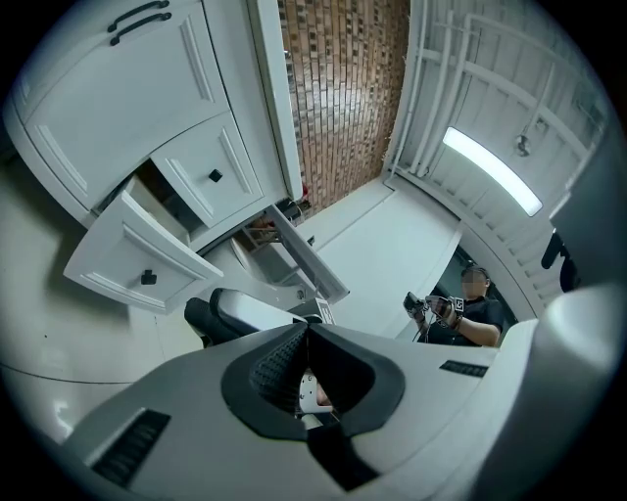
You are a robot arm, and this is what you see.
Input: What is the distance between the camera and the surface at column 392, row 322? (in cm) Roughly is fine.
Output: Around 105 centimetres.
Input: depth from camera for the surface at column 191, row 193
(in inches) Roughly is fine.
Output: Around 13 inches.
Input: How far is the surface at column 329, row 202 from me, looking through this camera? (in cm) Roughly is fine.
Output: Around 165 centimetres.
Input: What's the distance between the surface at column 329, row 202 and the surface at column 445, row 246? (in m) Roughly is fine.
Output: Around 1.43 metres.
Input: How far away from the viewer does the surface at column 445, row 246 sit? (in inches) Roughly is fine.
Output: Around 53 inches.
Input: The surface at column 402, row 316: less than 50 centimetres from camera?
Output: No.
